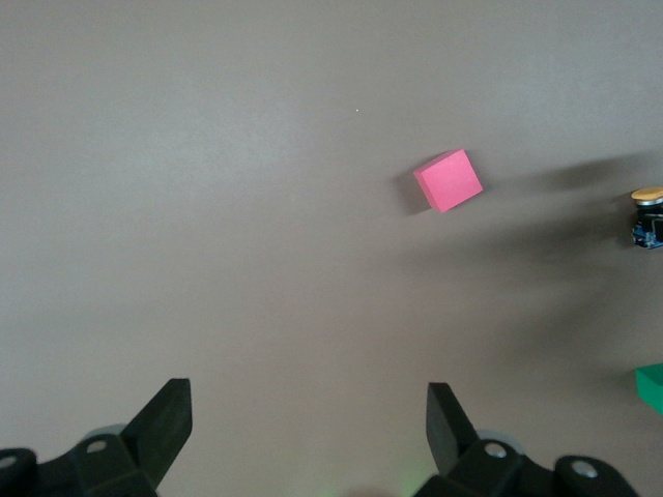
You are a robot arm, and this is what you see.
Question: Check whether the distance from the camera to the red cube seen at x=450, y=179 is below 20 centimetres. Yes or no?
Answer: no

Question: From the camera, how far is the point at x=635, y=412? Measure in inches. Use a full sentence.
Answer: The z-distance from the camera to the point at x=635, y=412 is 24.7 inches.

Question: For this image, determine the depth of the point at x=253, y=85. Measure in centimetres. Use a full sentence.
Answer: Seen from the camera, the point at x=253, y=85 lies at a depth of 54.5 centimetres.

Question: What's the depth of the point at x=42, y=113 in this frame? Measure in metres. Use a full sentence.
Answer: The point at x=42, y=113 is at a depth of 0.563 metres.

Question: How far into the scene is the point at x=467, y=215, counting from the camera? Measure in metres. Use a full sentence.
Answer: In this image, the depth of the point at x=467, y=215 is roughly 0.572 metres.

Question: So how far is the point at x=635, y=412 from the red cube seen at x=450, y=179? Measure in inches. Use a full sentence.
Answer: The distance of the point at x=635, y=412 from the red cube seen at x=450, y=179 is about 19.3 inches.

